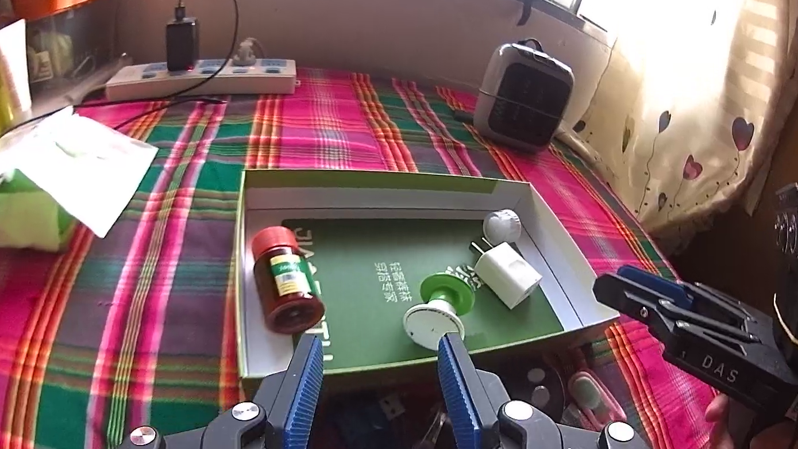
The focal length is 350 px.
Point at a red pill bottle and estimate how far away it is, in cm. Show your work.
Position in the image: (290, 303)
Endpoints: (257, 290), (308, 270)
Apparent span = √((308 − 257)² + (290 − 270)²) = 55 px
Physical span ≈ 2.8 cm
Depth = focal length × physical span ÷ apparent span = 350 × 2.8 ÷ 55 = 17.8 cm
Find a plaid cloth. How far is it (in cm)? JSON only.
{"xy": [86, 381], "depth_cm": 13.2}
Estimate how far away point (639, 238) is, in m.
0.37
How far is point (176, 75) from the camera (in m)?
0.35
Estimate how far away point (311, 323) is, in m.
0.18
